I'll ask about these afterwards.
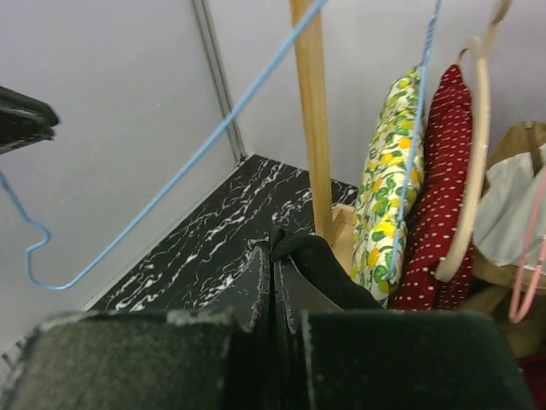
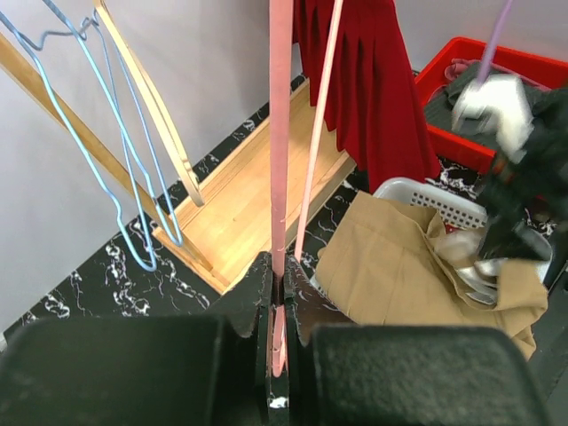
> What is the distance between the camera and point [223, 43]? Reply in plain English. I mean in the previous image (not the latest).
I'd say 83.3 cm.
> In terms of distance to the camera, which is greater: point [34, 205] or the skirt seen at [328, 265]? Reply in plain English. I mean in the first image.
Point [34, 205].
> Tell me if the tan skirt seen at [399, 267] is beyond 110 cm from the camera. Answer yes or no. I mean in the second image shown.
no
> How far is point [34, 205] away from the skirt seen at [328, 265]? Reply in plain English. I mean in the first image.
Best guess: 70.7 cm.
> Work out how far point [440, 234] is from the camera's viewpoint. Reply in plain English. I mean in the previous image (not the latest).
30.9 cm or so.
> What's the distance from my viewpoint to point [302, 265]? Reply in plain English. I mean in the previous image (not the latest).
That's 13.8 cm.
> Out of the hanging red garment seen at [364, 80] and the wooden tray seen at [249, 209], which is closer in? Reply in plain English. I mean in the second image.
The hanging red garment is closer to the camera.
